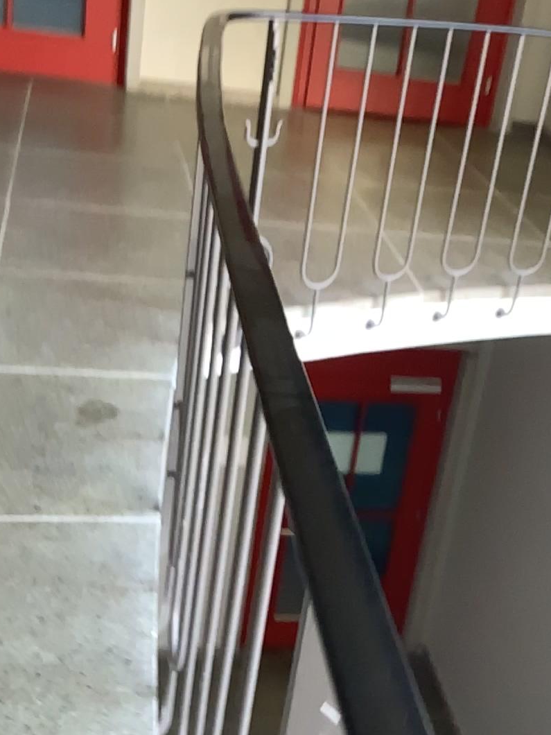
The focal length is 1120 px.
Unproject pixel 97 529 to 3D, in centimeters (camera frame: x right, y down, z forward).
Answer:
(-36, 33, 233)

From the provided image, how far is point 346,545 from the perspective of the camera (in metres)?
0.79

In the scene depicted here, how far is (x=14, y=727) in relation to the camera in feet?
6.00

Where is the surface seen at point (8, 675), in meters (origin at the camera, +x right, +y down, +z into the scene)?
(-0.45, 0.52, 1.93)

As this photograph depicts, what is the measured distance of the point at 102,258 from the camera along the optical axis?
3675 mm

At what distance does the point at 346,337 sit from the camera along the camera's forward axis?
378cm

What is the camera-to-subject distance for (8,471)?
248 centimetres

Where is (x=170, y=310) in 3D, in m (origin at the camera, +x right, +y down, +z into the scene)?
(-0.32, -0.17, 3.39)

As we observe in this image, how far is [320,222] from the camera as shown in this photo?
14.2 ft

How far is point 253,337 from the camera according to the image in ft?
3.72

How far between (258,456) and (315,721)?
334 millimetres

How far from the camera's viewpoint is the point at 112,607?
6.95 ft

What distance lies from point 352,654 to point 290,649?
0.16 meters

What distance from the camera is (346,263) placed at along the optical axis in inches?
158
